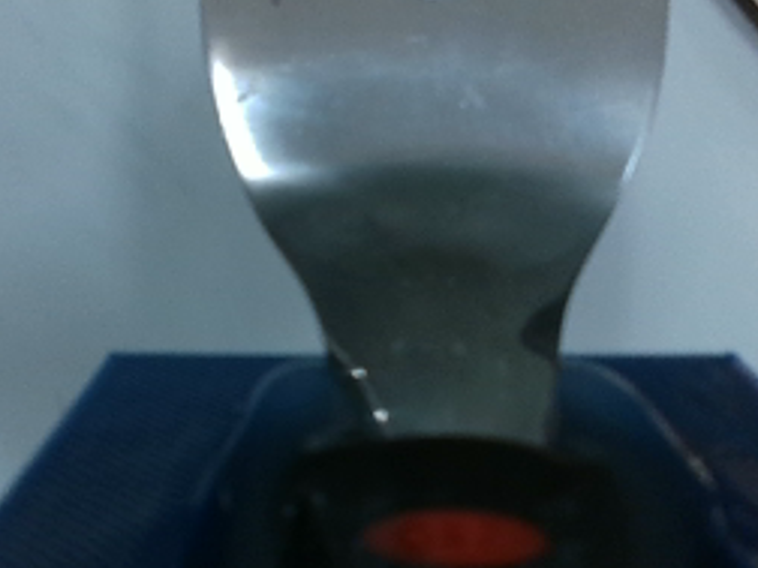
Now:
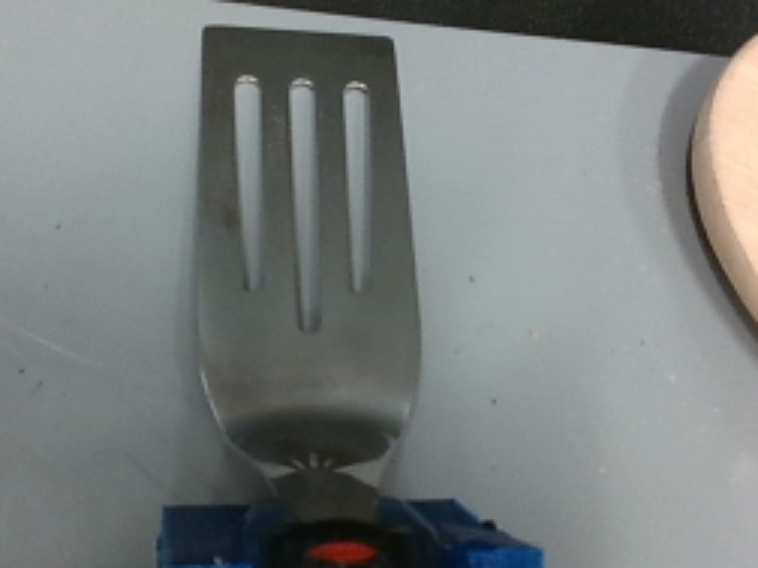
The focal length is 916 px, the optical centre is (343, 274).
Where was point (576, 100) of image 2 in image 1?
out of view
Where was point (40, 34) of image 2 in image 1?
out of view
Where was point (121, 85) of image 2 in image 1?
out of view
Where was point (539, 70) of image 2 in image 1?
out of view
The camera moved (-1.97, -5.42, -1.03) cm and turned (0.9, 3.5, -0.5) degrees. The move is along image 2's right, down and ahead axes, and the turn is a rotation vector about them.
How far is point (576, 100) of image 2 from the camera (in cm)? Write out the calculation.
Match in image 1: out of view, so can't triangulate
Estimated depth ≈ 20.5 cm
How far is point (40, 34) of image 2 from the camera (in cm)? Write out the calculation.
Match in image 1: out of view, so can't triangulate
Estimated depth ≈ 18.7 cm
